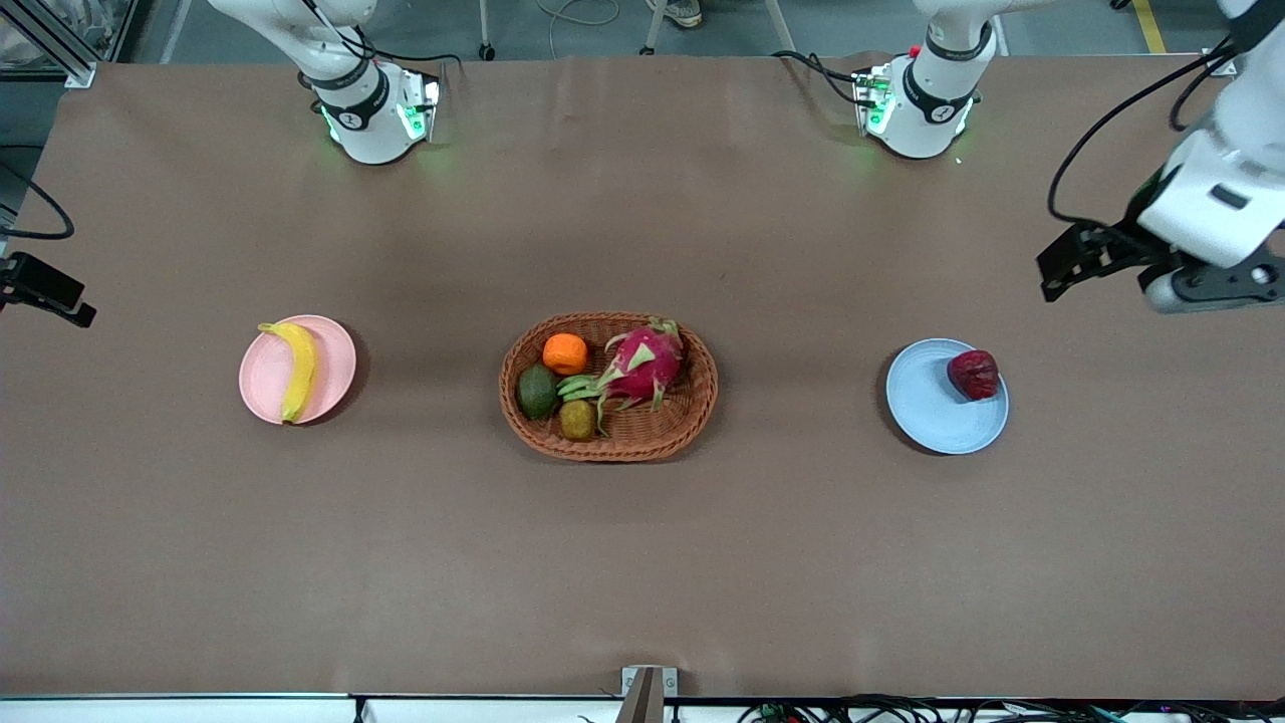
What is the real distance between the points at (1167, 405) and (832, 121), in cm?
77.0
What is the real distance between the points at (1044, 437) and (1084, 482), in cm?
8.9
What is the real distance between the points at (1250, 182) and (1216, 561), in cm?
86.1
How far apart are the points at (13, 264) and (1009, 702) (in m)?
1.258
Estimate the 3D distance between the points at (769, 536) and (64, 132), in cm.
157.1
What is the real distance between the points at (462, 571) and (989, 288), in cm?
102.0
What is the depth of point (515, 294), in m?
1.189
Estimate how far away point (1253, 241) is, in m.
0.424
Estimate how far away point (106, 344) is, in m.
1.163
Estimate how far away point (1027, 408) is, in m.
1.097
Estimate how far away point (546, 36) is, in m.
2.453
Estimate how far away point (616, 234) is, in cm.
123.3
